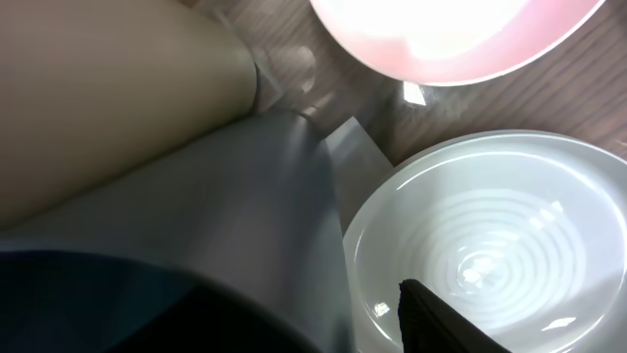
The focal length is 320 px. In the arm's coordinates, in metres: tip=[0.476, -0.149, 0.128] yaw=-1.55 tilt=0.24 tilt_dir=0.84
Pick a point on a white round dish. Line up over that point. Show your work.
White round dish: at (491, 221)
Going straight down, the gripper lands at: (347, 173)
Error right in the image ≈ 0.091 m
Error up in the image ≈ -0.021 m
Image right, in the arm's axes = (cos(yaw), sin(yaw)) = (cos(-1.55), sin(-1.55)) = (0.021, -1.000)
Image up, in the arm's axes = (-sin(yaw), cos(yaw)) = (1.000, 0.021)
Move = error right × image right + error up × image up = 0.091 × (0.021, -1.000) + (-0.021) × (1.000, 0.021) = (-0.019, -0.091) m
Goal = tip + move = (0.476, -0.149) + (-0.019, -0.091) = (0.457, -0.240) m
Distance to move = √((-0.019)² + (-0.091)²) = 0.093 m
Lined up already (within 0.02 m)? 0.093 ≥ 0.02, so no
